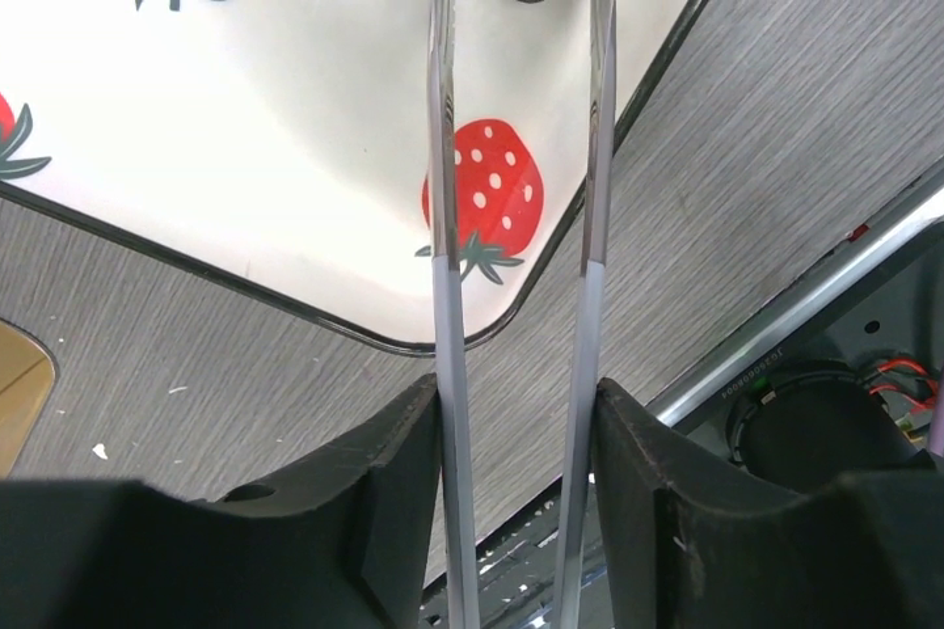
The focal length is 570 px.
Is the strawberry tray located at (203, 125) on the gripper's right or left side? Left, as far as I can tell.
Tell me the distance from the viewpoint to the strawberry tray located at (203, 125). It's about 7.8 in away.
